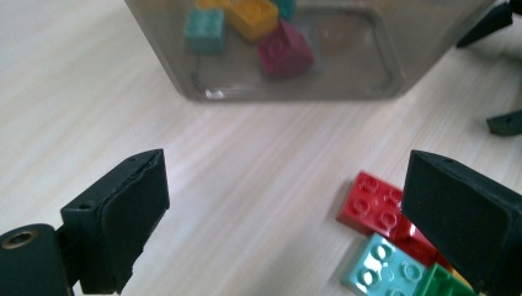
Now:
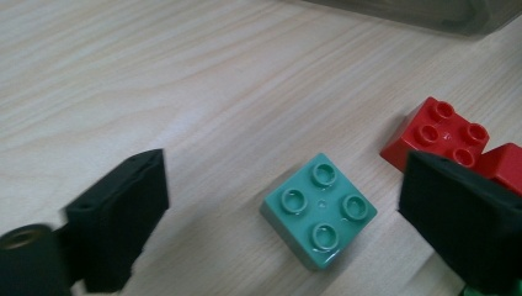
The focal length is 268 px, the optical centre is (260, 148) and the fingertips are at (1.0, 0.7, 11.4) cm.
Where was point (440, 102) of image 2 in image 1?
[367, 173]
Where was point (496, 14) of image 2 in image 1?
[410, 74]
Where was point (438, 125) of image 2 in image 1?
[369, 194]
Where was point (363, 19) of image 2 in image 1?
[306, 102]
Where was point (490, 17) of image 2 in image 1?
[405, 78]
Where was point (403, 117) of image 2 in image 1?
[349, 183]
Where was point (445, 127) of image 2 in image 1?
[373, 196]
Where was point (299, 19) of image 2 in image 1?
[256, 117]
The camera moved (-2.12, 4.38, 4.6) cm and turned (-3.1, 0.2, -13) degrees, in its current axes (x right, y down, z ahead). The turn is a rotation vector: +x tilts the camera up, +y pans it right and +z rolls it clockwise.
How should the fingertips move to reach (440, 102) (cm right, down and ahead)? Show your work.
Same point in image 1: (367, 173)
Lens distortion: small
Without the rotation = (367, 173) rotated by (3.1, -0.2, 13) degrees = (359, 182)
Shift in x = 359 - 440 = -81 px
Pixels from centre = 359 - 260 = 99 px
Depth = (focal length · move right - pixels from centre · move ahead) / shift = (268 · (-2.12) - 99 · 4.6) / (-81) = (-568.16 - 455.4) / (-81) = -1023.56 / (-81) = 12.6 cm
Right of the camera = (x - centre x) · depth / focal length = (440 - 260) · 12.6 / 268 = 8.5 cm
Down from the camera = (y - centre y) · depth / focal length = (102 - 148) · 12.6 / 268 = -2.2 cm
From the fingertips = (right, down, depth) - fingertips = (8.5, -2.2, 12.6) - (1.0, 0.7, 11.4) = (7.5, -2.9, 1.2) cm
Is that point where the fingertips would close? no
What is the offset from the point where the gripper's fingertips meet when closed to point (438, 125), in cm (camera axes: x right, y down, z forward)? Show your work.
Same point in image 1: (369, 194)
Lens distortion: small
Without the rotation = (369, 194) rotated by (3.1, -0.2, 13) degrees = (355, 202)
Shift in x = 355 - 438 = -83 px
Pixels from centre = 355 - 260 = 95 px
Depth = (focal length · move right - pixels from centre · move ahead) / shift = (268 · (-2.12) - 95 · 4.6) / (-83) = (-568.16 - 437) / (-83) = -1005.16 / (-83) = 12.1 cm
Right of the camera = (x - centre x) · depth / focal length = (438 - 260) · 12.1 / 268 = 8.0 cm
Down from the camera = (y - centre y) · depth / focal length = (125 - 148) · 12.1 / 268 = -1.0 cm
From the fingertips = (right, down, depth) - fingertips = (8.0, -1.0, 12.1) - (1.0, 0.7, 11.4) = (7.0, -1.7, 0.7) cm
Is that point where the fingertips would close? no
